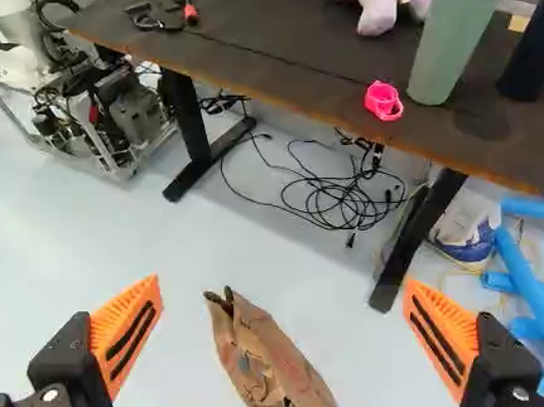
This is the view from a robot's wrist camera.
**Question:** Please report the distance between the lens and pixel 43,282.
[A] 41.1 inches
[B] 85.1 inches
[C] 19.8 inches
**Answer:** A

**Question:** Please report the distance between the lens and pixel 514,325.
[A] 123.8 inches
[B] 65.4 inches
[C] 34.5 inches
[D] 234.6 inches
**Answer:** C

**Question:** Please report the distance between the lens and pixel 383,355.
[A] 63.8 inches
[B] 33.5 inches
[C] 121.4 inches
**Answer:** B

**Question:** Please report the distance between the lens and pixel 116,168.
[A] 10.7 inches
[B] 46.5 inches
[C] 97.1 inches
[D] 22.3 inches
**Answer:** B

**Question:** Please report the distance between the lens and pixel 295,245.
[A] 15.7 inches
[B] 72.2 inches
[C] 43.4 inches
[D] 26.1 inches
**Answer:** C

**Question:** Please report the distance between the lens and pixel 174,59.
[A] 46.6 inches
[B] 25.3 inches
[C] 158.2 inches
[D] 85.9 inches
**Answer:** B

